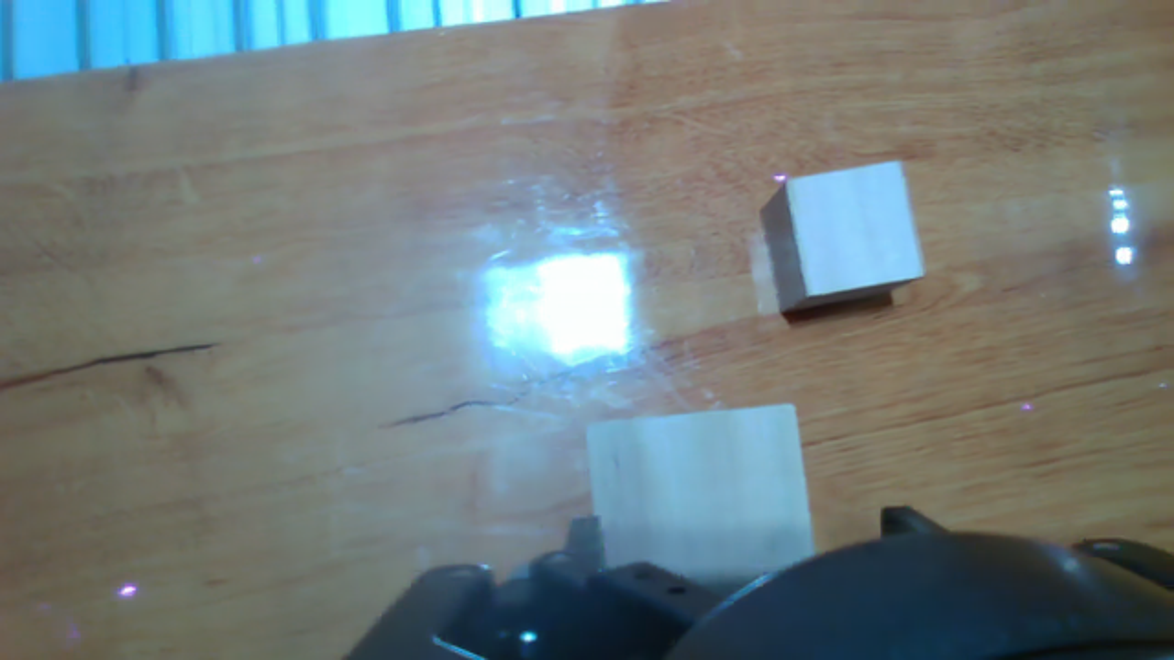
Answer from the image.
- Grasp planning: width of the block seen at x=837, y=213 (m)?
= 0.074
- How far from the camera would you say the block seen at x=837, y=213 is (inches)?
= 16.2
